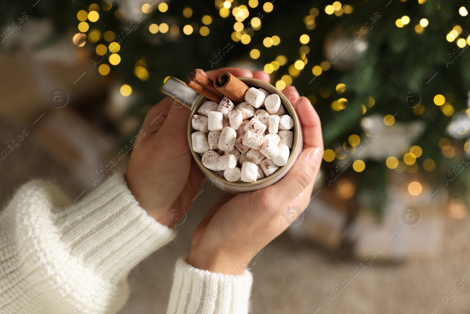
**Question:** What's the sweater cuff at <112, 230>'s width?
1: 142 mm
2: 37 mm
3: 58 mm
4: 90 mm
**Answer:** 4

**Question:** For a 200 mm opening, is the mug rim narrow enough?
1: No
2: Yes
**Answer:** 2

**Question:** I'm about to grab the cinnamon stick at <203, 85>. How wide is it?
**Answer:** 14 mm

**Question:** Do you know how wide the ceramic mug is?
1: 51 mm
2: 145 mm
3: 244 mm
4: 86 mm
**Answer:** 4

